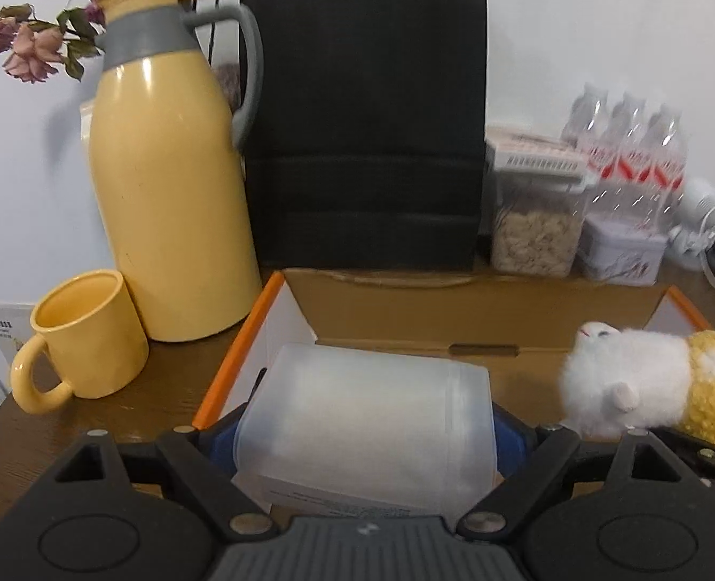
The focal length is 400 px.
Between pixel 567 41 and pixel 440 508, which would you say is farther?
pixel 567 41

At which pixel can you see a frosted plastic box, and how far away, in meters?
(367, 417), 0.117 meters

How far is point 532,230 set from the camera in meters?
0.40

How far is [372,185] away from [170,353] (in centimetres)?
26.2

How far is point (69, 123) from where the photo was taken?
0.50 meters

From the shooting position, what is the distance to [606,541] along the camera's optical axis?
0.04 metres

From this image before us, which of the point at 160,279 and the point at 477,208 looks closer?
the point at 160,279

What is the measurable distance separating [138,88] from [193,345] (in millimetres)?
227

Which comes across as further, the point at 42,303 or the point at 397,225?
the point at 397,225

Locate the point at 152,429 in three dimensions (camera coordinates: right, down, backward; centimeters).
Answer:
(-15.4, 10.1, -25.6)

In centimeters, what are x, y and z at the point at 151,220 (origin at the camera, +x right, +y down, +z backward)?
(-16.5, -5.7, -28.7)

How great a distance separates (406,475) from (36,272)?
915mm

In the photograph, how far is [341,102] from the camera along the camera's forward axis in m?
0.37

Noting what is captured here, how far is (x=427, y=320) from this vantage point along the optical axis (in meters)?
0.31

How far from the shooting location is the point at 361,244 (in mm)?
441

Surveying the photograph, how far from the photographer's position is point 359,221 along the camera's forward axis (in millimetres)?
429

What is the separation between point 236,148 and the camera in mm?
309

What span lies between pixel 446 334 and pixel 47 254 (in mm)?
790
